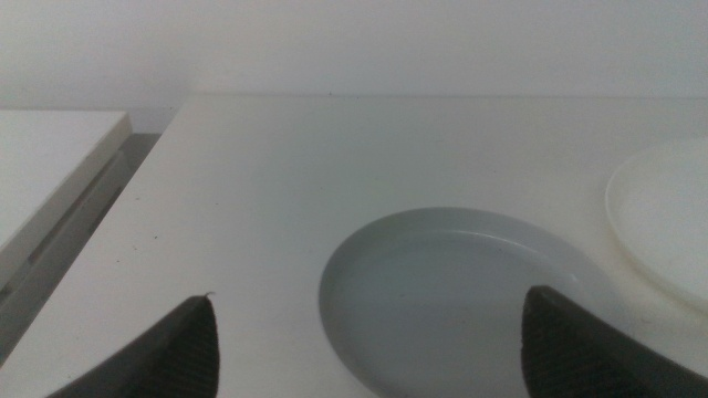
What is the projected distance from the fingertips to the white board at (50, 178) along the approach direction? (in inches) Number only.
12.7
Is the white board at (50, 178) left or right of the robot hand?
left
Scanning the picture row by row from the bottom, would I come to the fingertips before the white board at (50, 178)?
yes
